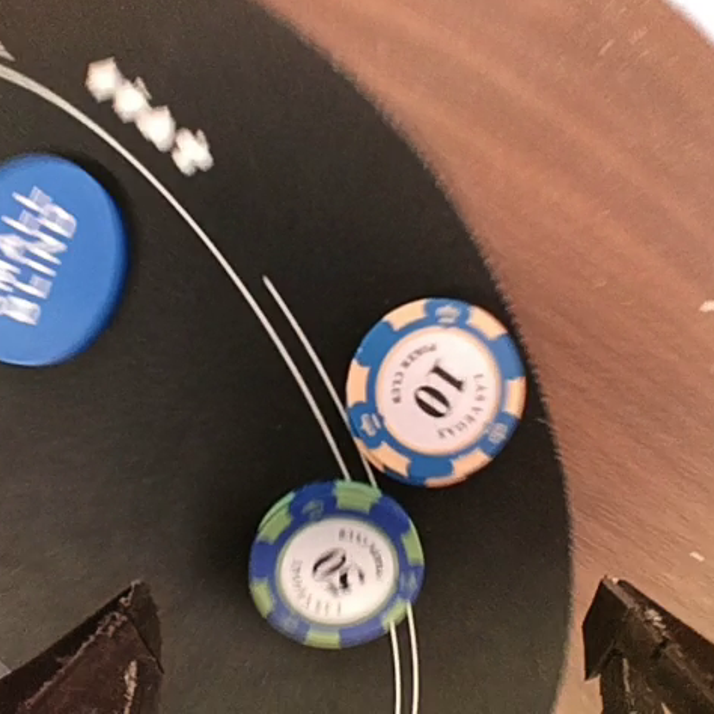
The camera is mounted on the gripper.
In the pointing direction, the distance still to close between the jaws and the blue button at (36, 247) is 1.4 in.
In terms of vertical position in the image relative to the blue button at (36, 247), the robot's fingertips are further down.
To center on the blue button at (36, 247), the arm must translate left.
